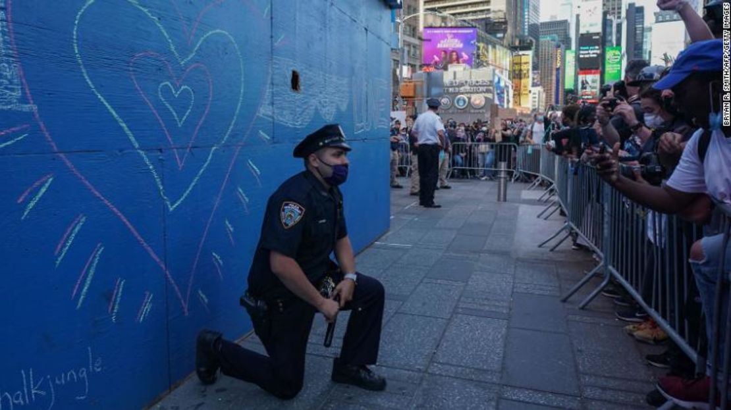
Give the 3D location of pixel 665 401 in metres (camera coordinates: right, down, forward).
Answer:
(1.68, 1.10, 3.13)

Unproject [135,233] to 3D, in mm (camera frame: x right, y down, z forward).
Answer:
(-1190, 147, 2910)

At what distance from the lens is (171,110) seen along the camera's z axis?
3.15 meters

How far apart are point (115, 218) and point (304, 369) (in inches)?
57.9

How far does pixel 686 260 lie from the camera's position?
3.12 meters

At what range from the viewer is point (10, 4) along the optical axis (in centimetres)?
220

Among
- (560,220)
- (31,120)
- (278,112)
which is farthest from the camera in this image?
(560,220)

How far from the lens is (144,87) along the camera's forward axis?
292 centimetres

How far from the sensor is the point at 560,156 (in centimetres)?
873

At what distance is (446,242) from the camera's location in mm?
7711

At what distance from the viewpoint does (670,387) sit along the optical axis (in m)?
2.73

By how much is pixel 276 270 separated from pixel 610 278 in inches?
128

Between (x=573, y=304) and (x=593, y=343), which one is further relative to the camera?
(x=573, y=304)

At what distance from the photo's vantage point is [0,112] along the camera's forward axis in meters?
2.16

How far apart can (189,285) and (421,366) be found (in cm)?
159

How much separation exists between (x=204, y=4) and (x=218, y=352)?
210 centimetres

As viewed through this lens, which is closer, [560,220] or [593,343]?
[593,343]

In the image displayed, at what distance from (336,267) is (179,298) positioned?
96cm

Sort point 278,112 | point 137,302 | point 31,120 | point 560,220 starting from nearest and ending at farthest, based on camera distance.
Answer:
point 31,120 → point 137,302 → point 278,112 → point 560,220

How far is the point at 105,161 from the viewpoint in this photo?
2.68m

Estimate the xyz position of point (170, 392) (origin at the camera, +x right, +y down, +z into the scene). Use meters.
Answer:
(-1.14, 1.10, 3.29)

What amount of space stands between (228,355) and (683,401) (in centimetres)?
239

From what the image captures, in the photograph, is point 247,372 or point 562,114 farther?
point 562,114
